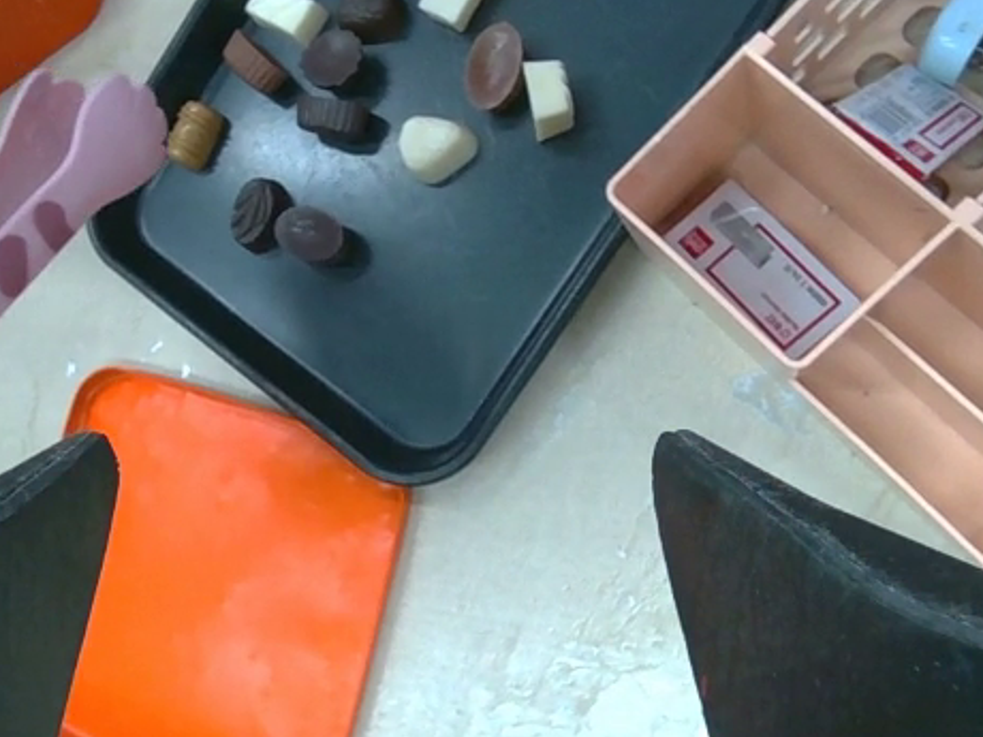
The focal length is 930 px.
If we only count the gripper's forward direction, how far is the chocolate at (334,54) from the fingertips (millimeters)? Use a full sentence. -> The chocolate at (334,54) lies ahead of the gripper tips, along the gripper axis, by 293 mm.
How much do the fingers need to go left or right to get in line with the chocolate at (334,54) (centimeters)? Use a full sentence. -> I need to move sideways to line up with the chocolate at (334,54), and the move is 2.5 cm to the left.
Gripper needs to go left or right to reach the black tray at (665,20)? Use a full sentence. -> To center on the black tray at (665,20), the arm must translate right.
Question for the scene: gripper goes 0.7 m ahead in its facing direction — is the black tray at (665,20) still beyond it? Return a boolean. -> False
